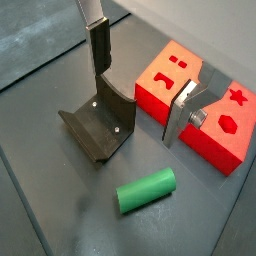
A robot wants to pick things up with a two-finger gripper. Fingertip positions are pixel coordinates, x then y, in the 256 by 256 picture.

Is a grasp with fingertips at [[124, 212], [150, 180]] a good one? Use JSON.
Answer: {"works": false, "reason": "too_narrow"}

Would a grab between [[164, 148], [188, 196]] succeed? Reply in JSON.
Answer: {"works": false, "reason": "misses"}

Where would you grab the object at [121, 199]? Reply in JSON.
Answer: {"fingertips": [[140, 174], [151, 212]]}

